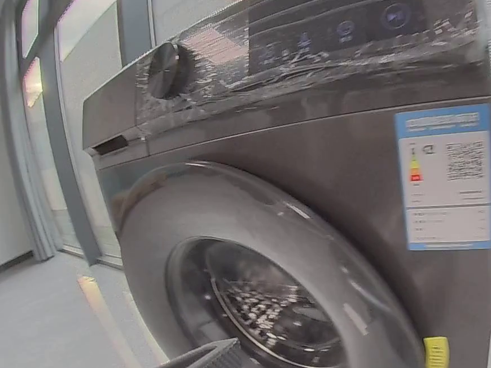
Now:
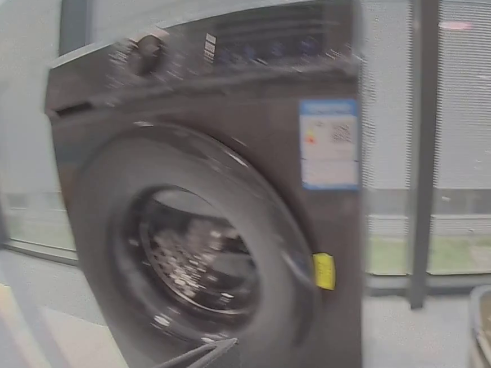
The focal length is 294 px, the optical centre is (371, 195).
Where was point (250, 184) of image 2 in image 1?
[327, 241]
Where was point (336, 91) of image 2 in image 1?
[450, 92]
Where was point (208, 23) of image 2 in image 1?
[240, 13]
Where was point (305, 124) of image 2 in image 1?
[405, 151]
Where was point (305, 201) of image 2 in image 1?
[410, 266]
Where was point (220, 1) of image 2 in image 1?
hidden
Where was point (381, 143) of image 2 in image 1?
hidden
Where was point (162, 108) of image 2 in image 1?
[200, 140]
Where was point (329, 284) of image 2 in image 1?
out of view
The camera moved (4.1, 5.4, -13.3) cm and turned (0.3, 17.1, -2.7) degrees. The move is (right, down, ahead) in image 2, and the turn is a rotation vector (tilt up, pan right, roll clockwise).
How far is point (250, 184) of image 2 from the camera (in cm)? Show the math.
In image 1: (327, 241)
Lens distortion: small
Corrected for the turn = (327, 241) rotated by (-0.3, -17.1, 2.7) degrees = (228, 243)
Parallax in y = 243 - 184 = 59 px
Pixels from centre = 243 - 195 = 48 px
Depth = (focal length · move down - pixels from centre · move ahead) / parallax = (294 · 5.4 - 48 · (-13.3)) / 59 = (1587.6 - (-638.4)) / 59 = 2226 / 59 = 37.7 cm
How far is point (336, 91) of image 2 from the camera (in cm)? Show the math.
In image 1: (450, 92)
Lens distortion: too large to triangulate
Estimated depth ≈ 33.1 cm
